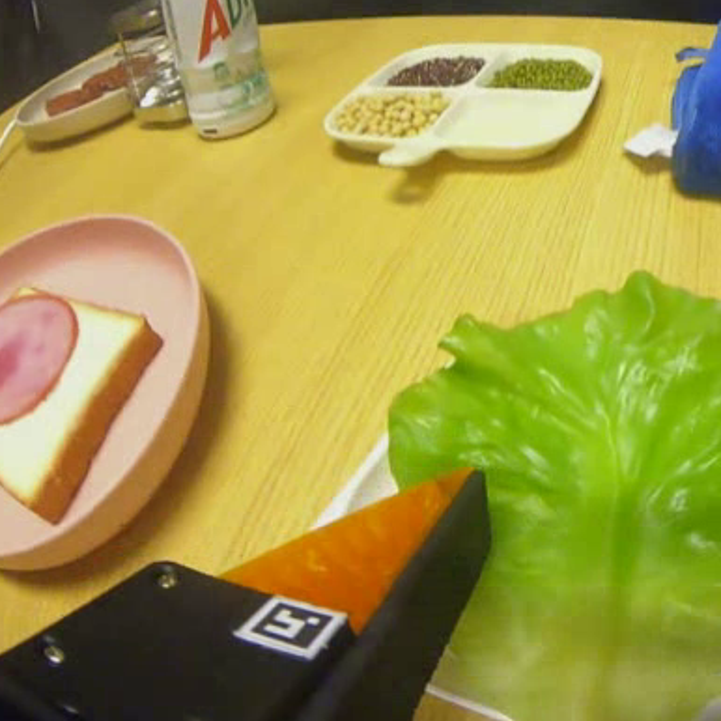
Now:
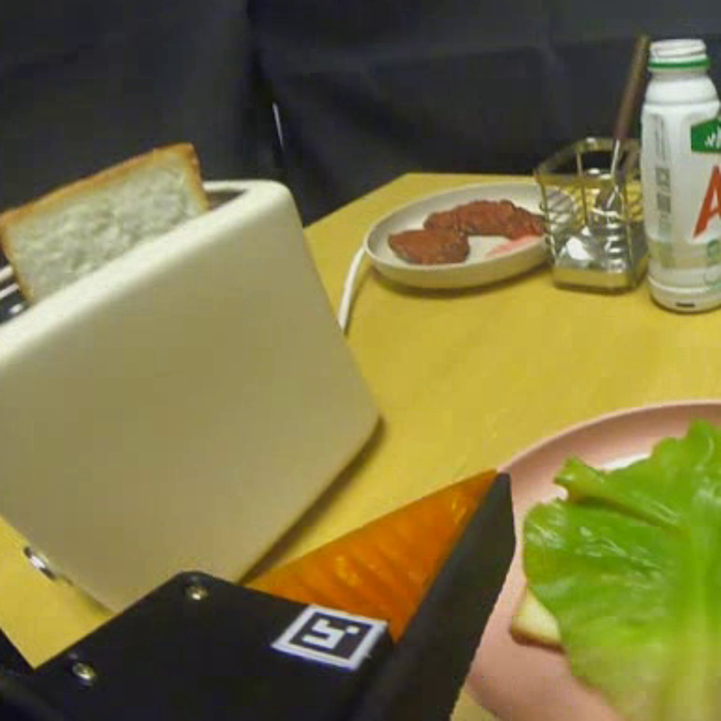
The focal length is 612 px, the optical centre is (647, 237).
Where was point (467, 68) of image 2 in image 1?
out of view
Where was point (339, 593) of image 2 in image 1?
on the gripper
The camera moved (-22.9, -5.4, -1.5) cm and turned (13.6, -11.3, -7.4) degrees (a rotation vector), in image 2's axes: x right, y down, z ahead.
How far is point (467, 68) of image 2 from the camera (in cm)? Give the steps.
In image 1: out of view, so can't triangulate
Depth by eye ≈ 80.1 cm
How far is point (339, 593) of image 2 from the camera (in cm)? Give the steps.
In image 1: it moves with the camera, so can't triangulate
Depth by eye ≈ 7.9 cm
